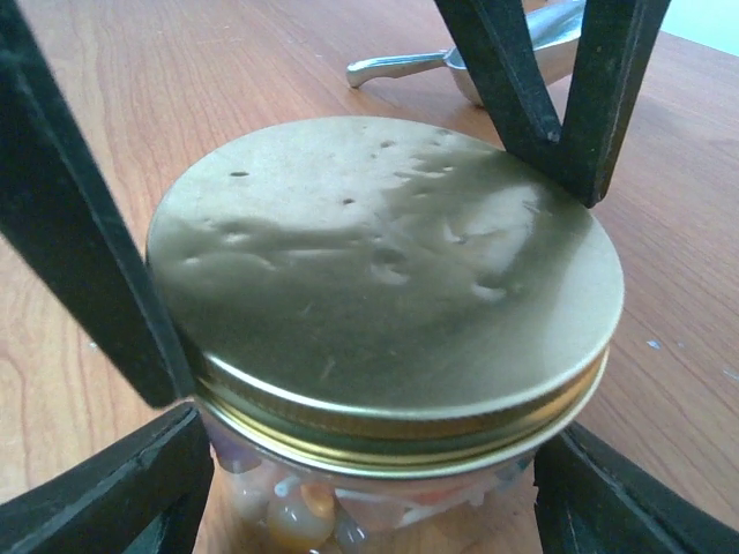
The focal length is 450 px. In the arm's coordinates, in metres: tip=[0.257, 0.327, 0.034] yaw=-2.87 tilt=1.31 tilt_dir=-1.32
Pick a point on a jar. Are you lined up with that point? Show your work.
Jar: at (394, 302)
Where the gripper would land if lowered vertically: (375, 436)
Gap right in the picture ≈ 0.000 m
Gap up in the picture ≈ -0.004 m
Picture right, in the arm's axes = (cos(yaw), sin(yaw)) = (cos(-2.87), sin(-2.87)) = (-0.963, -0.268)
Picture up, in the arm's axes = (-sin(yaw), cos(yaw)) = (0.268, -0.963)
Move = gap right · picture right + gap up · picture up = 0.000 · (-0.963, -0.268) + (-0.004) · (0.268, -0.963) = (-0.001, 0.004) m
Target = tip + move = (0.257, 0.327) + (-0.001, 0.004) = (0.256, 0.331) m
Distance to move = √((-0.001)² + 0.004²) = 0.004 m
Lined up (within 0.02 m)? 0.004 < 0.02, so yes
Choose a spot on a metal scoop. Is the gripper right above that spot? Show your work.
Metal scoop: at (555, 23)
Where the gripper would land if lowered vertically: (375, 436)
Gap right in the picture ≈ 0.105 m
Gap up in the picture ≈ 0.255 m
Picture right, in the arm's axes = (cos(yaw), sin(yaw)) = (cos(-2.87), sin(-2.87)) = (-0.963, -0.268)
Picture up, in the arm's axes = (-sin(yaw), cos(yaw)) = (0.268, -0.963)
Move = gap right · picture right + gap up · picture up = 0.105 · (-0.963, -0.268) + 0.255 · (0.268, -0.963) = (-0.033, -0.274) m
Target = tip + move = (0.257, 0.327) + (-0.033, -0.274) = (0.224, 0.053) m
Distance to move = √((-0.033)² + (-0.274)²) = 0.276 m
Lined up (within 0.02 m)? 0.276 ≥ 0.02, so no
